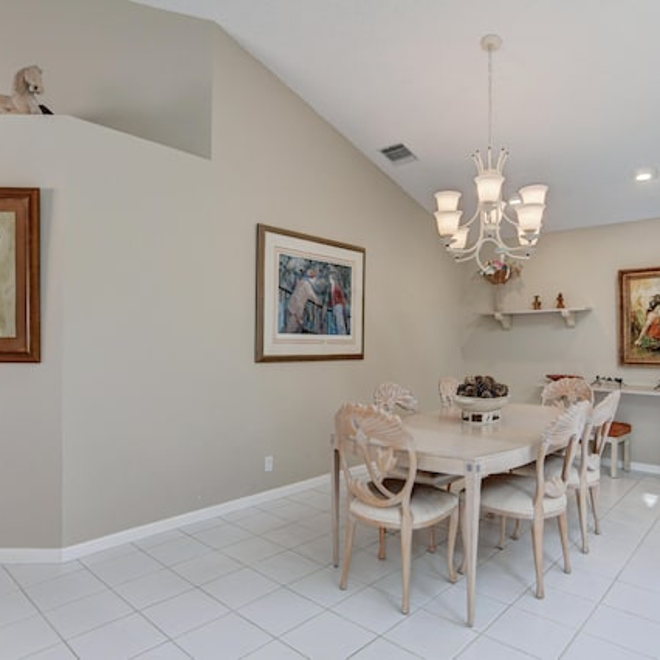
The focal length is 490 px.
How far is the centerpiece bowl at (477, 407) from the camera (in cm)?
309.2
